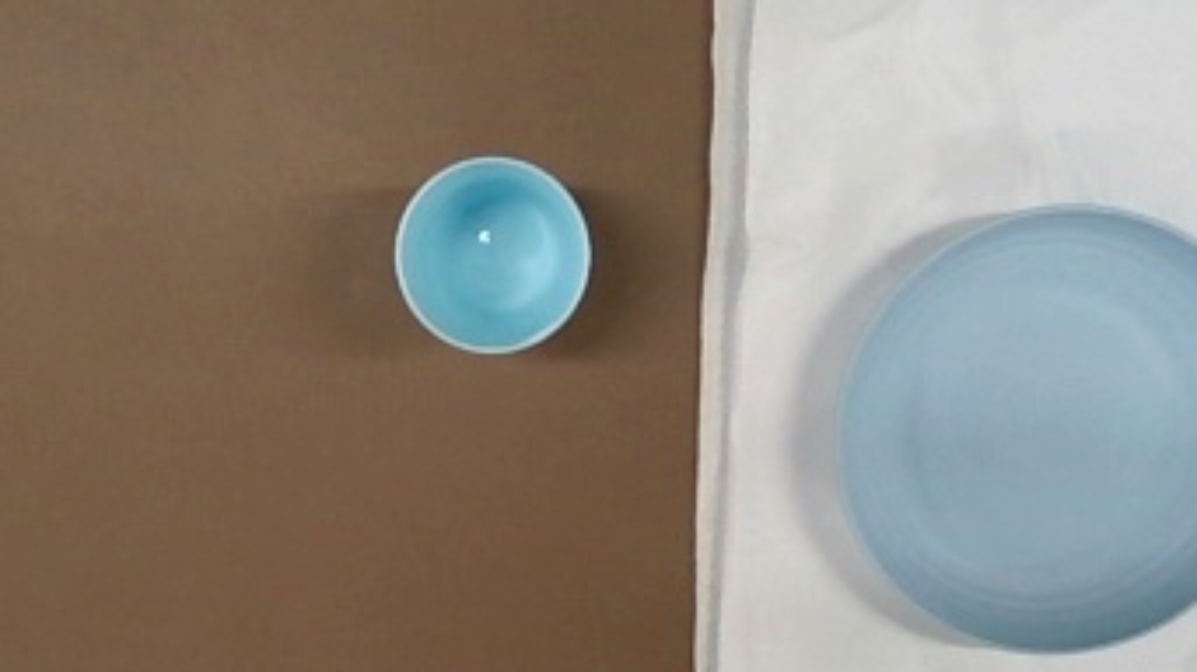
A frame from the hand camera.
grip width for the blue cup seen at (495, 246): 8 centimeters.
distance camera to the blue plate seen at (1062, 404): 61 centimeters.
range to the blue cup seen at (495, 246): 59 centimeters.
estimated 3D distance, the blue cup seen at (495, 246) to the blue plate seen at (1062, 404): 26 centimeters.
